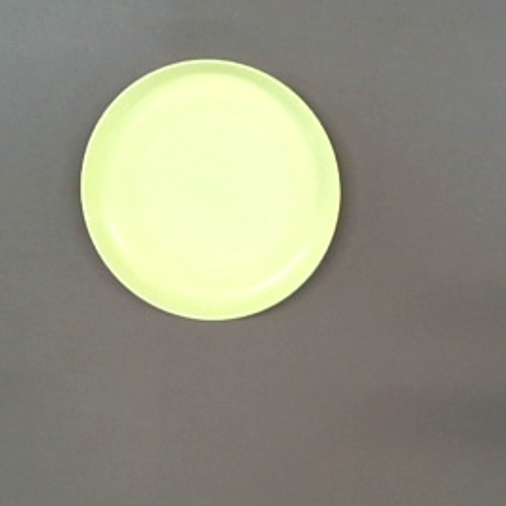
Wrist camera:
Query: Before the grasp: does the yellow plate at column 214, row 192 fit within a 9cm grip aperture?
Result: No
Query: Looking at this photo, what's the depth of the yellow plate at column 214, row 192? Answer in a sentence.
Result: The distance from the camera to the yellow plate at column 214, row 192 is 53cm.
